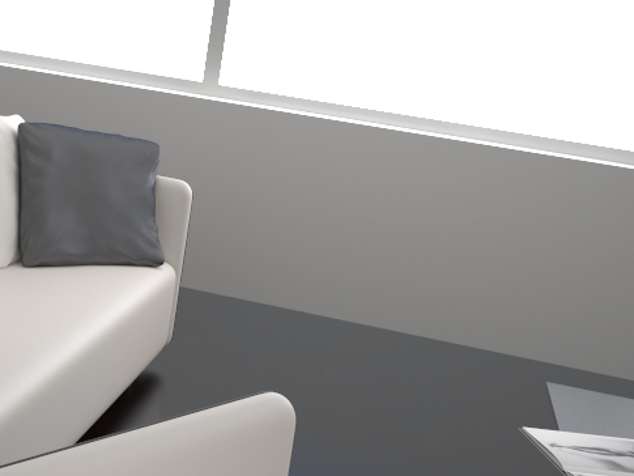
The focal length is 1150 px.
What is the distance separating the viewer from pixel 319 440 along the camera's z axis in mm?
3685

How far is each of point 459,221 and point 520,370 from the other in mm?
661

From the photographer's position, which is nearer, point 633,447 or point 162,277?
point 633,447

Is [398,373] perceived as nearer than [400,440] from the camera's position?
No

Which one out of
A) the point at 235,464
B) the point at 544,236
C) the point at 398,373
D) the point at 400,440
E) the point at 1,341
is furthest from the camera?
the point at 544,236

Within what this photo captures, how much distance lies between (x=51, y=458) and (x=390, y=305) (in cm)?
374

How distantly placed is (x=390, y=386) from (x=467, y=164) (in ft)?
3.76

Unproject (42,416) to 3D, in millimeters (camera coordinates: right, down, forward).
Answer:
(-641, 416, 2705)

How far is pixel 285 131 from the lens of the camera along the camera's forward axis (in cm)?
512

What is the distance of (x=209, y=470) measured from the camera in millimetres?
1736

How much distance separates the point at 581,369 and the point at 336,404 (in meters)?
1.47

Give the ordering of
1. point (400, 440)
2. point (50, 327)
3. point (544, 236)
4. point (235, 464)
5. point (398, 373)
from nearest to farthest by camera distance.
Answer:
1. point (235, 464)
2. point (50, 327)
3. point (400, 440)
4. point (398, 373)
5. point (544, 236)

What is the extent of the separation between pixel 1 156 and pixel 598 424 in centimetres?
194

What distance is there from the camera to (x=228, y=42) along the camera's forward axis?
17.6 feet

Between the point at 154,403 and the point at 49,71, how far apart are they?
2.23m

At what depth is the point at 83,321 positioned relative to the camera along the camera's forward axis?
10.2ft

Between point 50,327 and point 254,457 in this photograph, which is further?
point 50,327

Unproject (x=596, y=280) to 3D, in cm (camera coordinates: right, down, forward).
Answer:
(116, 16, 503)

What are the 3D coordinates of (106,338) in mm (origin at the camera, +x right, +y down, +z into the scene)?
(-579, 275, 3178)

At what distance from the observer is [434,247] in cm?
511

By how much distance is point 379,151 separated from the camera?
5.08 metres

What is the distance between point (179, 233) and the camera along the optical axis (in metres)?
4.03

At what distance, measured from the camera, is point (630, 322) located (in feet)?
16.5
